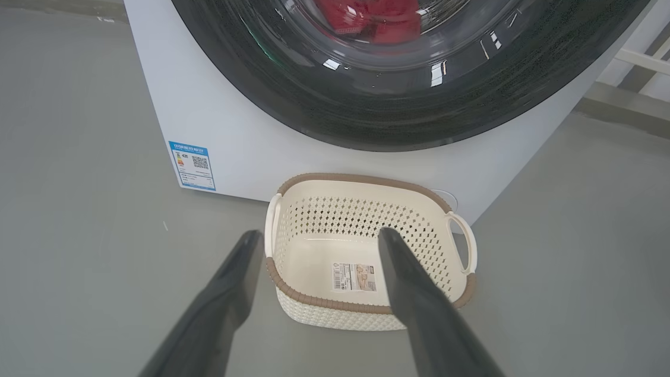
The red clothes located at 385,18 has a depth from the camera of 41.6 cm.
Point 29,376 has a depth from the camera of 33.1 cm.
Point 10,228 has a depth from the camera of 46.9 cm.
